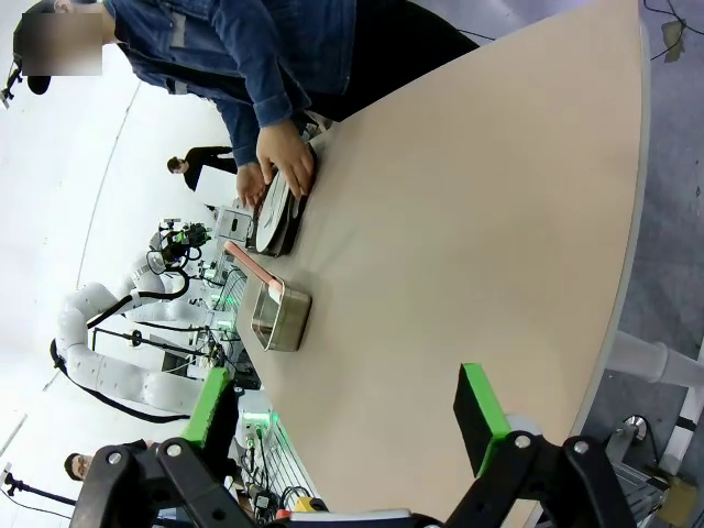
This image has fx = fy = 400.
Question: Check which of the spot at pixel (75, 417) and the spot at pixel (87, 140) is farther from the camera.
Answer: I think the spot at pixel (87, 140).

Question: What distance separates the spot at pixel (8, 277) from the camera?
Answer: Maybe 12ft.

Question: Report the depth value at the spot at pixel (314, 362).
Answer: Maybe 2ft.

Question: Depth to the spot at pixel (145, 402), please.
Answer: Looks like 3ft.

